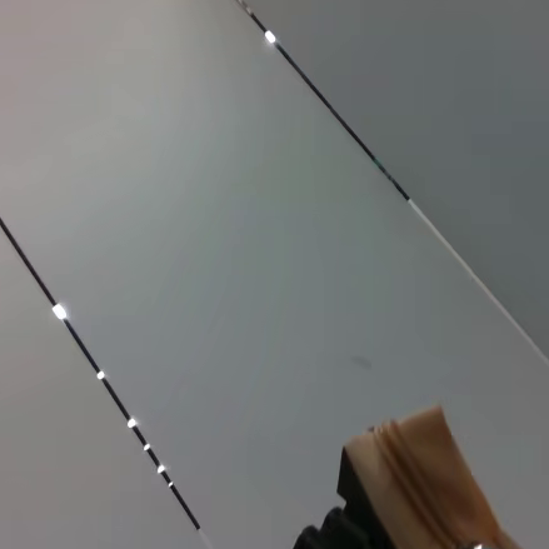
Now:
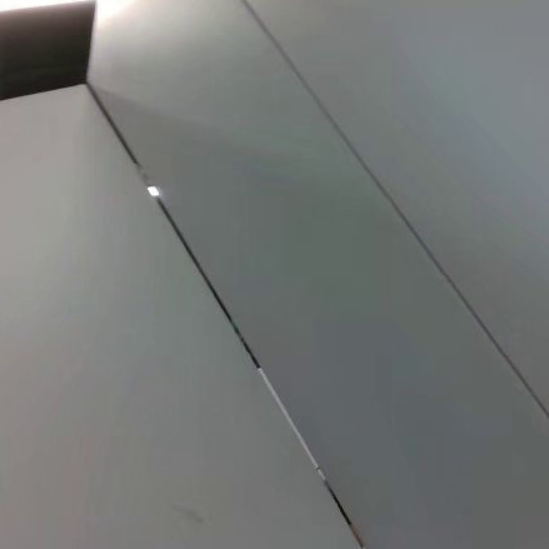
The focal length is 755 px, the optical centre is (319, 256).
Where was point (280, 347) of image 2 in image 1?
[428, 171]
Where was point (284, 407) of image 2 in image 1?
[443, 236]
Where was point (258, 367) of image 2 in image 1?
[407, 198]
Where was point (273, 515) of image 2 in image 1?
[450, 351]
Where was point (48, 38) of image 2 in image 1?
out of view
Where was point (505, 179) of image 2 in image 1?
out of view
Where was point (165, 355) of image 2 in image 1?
[304, 202]
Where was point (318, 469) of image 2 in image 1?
[492, 297]
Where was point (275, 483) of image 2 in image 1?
[447, 318]
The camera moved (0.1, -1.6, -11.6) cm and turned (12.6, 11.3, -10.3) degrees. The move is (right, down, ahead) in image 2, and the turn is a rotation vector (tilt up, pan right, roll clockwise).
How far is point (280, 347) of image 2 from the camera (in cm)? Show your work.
Match in image 1: (428, 171)
Lens distortion: small
With the camera's turn undone = (428, 171) rotated by (-12.6, -11.3, 10.3) degrees = (277, 345)
Disparity in x = 277 - 280 = -3 px, too small to triangulate
Estimated depth ≈ 100.2 cm
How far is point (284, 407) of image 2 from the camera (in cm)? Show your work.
Match in image 1: (443, 236)
Lens distortion: small
With the camera's turn undone = (443, 236) rotated by (-12.6, -11.3, 10.3) degrees = (281, 412)
Disparity in y = 412 - 407 = 5 px, too small to triangulate
Estimated depth ≈ 102.7 cm
